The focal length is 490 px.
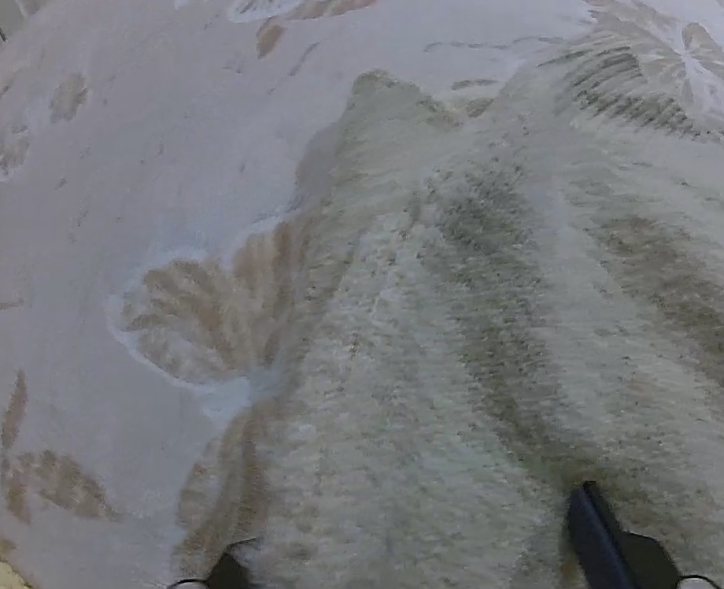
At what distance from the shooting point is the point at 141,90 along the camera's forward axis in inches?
8.38

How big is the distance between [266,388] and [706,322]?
5.36 inches

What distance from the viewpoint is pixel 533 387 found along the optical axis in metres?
0.12

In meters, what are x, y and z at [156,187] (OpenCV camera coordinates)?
(-0.084, -0.045, 0.182)

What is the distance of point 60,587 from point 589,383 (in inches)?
7.27

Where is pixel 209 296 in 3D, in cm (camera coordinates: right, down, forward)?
(-5.2, -0.1, 16.0)

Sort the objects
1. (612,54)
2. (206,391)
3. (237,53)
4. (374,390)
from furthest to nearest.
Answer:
(237,53)
(612,54)
(206,391)
(374,390)

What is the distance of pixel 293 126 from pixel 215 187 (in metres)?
0.04

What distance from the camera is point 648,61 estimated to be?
22.7 centimetres

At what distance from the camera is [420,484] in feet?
0.38

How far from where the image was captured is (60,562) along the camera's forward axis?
126 mm

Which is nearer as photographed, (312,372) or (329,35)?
(312,372)

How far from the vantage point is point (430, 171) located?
0.14 m

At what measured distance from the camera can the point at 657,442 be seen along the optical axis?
0.11 m

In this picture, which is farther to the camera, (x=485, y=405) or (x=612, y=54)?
(x=612, y=54)

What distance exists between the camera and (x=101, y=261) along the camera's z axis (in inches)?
6.66

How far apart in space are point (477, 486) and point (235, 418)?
7.4 cm

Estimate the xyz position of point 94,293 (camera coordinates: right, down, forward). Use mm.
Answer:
(-101, -4, 163)

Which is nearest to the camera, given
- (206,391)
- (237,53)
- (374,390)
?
(374,390)

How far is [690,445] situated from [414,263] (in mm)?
92

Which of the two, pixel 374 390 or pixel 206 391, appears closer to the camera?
pixel 374 390

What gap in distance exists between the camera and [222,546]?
127 mm

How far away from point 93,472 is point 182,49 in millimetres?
207
